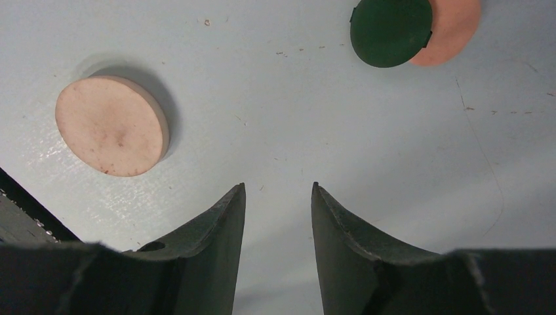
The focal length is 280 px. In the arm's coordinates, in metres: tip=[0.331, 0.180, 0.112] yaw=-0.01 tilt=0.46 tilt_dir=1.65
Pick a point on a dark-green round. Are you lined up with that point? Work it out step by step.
Dark-green round: at (391, 22)
Where the gripper would land: (282, 128)
Gap right in the image: about 0.071 m
Gap up in the image: about 0.082 m
Image right, in the arm's axes = (cos(yaw), sin(yaw)) = (cos(-0.01), sin(-0.01)) = (1.000, -0.010)
Image up, in the arm's axes = (-sin(yaw), cos(yaw)) = (0.010, 1.000)
Move = gap right * image right + gap up * image up = 0.071 * (1.000, -0.010) + 0.082 * (0.010, 1.000) = (0.072, 0.081) m
New position = tip + move = (0.331, 0.180) + (0.072, 0.081) = (0.403, 0.261) m
Distance to move = sqrt(0.072^2 + 0.081^2) = 0.108 m
Lined up (within 0.02 m)? 0.108 >= 0.02, so no
